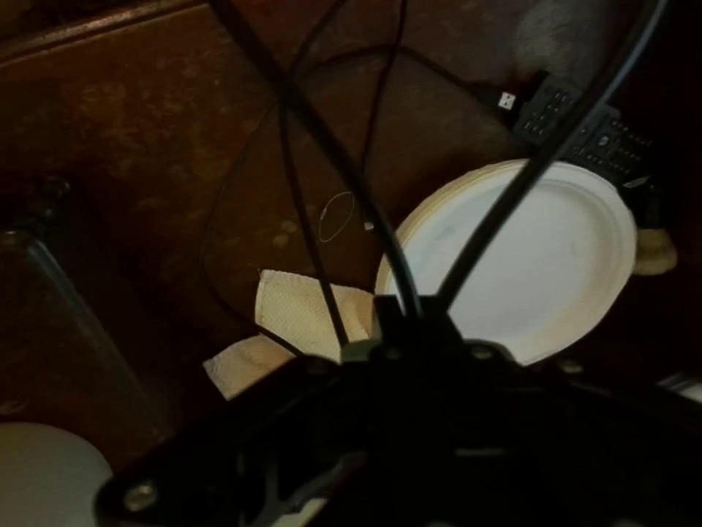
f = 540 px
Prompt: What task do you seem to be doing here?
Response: The task isn't clear from this view, which just shows the gripper above a cluttered brown surface with a plate, cloth or paper pieces and cables.

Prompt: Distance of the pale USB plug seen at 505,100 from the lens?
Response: The depth is 489 millimeters.

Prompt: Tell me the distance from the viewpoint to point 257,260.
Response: The camera is 537 millimeters from point 257,260.

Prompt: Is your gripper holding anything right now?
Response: I can't see anything clearly held, as the gripper is dark and its tips are hard to make out.

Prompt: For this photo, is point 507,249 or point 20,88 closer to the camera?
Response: Closer: point 20,88

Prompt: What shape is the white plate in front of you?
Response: The plate is round.

